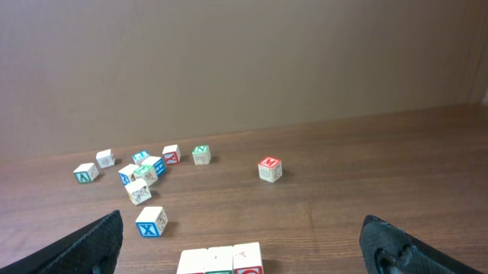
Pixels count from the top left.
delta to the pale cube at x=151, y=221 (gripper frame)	12.5 centimeters to the left, 17.6 centimeters down, 18.5 centimeters forward
